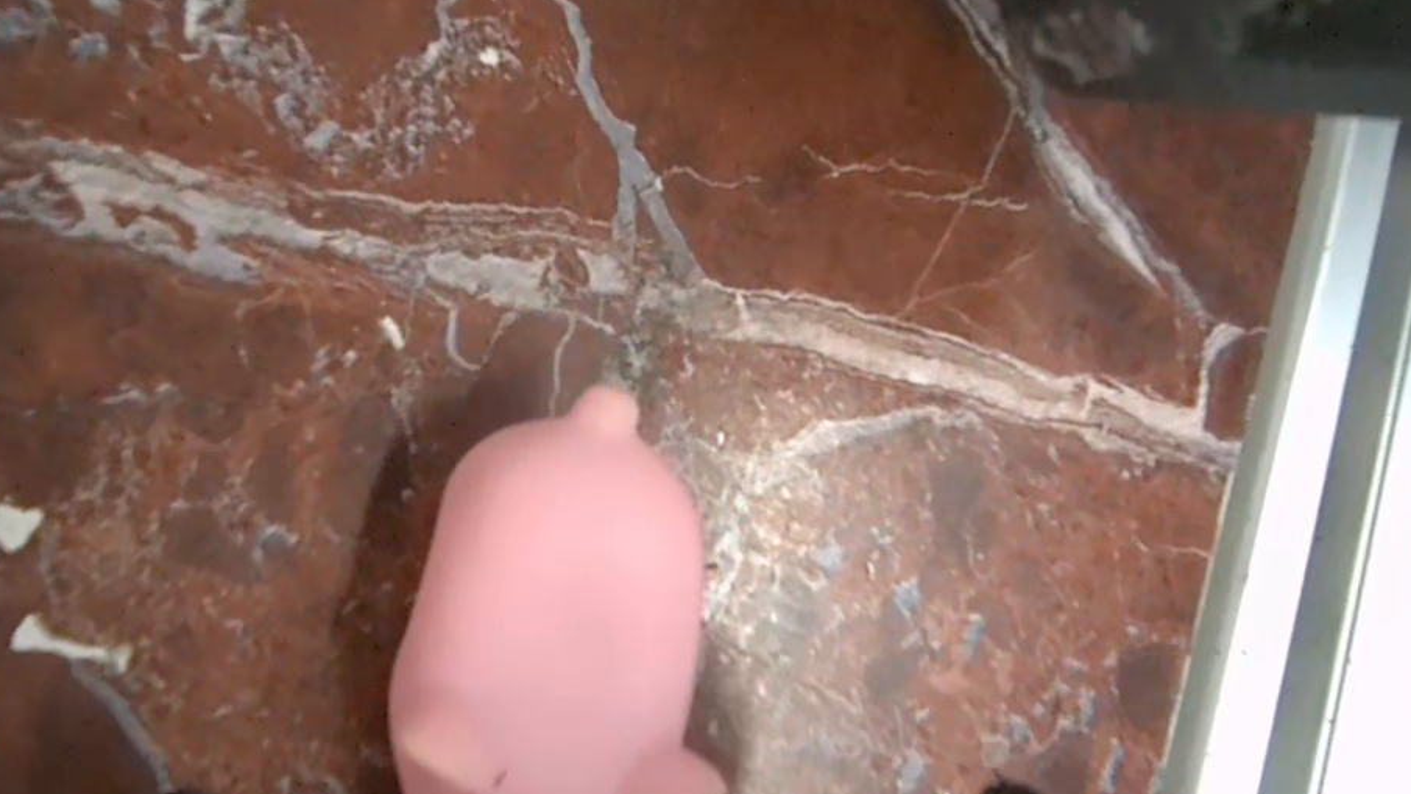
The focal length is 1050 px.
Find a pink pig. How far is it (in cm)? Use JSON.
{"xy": [548, 662], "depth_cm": 10.1}
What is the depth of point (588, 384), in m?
0.13
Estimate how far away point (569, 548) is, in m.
0.10
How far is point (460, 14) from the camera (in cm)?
13.7
